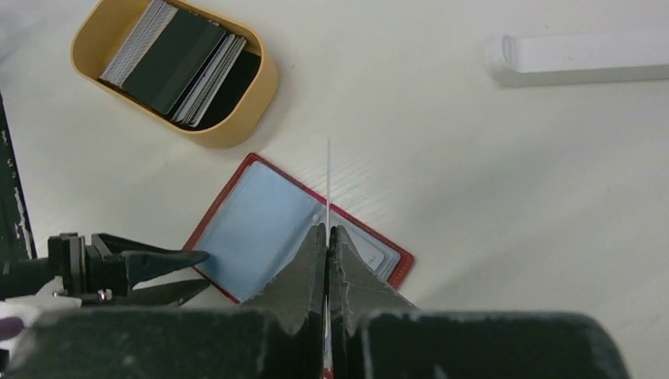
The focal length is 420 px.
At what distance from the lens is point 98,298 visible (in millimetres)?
207

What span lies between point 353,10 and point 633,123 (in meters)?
0.23

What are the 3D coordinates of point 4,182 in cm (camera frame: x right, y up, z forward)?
(-31.9, 0.7, 40.0)

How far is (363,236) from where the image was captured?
311 millimetres

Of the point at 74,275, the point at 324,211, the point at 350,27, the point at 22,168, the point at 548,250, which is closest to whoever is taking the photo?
the point at 74,275

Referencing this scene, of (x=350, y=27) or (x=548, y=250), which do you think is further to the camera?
(x=350, y=27)

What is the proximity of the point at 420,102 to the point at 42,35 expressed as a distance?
0.41 meters

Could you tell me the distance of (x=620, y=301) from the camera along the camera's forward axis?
0.872 ft

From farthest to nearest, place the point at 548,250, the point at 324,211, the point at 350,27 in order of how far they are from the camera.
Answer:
the point at 350,27
the point at 324,211
the point at 548,250

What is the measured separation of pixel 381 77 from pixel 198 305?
0.766 feet

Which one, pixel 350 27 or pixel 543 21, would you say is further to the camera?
pixel 350 27

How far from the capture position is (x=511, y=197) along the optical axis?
0.974 ft

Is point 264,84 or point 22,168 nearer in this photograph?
point 264,84

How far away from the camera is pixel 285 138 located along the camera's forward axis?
348mm

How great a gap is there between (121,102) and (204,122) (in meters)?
0.11

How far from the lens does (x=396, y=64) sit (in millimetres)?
344

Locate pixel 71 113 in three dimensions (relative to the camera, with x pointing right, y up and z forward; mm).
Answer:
(-258, 74, 406)

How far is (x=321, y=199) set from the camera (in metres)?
0.33

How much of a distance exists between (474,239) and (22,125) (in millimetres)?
441

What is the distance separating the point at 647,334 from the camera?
258 mm

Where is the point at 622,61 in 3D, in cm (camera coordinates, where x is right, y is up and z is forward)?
(19.9, 8.8, 28.6)

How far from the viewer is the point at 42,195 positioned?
15.25 inches

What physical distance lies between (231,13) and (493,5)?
0.24 m
